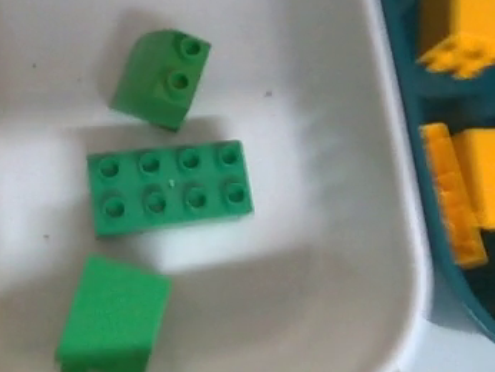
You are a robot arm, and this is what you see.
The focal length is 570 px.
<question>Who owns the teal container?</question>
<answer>I can't tell from the photo who owns the teal container.</answer>
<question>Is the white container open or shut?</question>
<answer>Open</answer>
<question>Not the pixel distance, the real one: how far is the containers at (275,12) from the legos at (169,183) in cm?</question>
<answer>10.6 cm</answer>
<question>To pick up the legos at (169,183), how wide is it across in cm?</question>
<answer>3.1 cm</answer>
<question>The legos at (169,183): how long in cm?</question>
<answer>6.3 cm</answer>
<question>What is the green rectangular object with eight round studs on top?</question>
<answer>A toy building brick</answer>
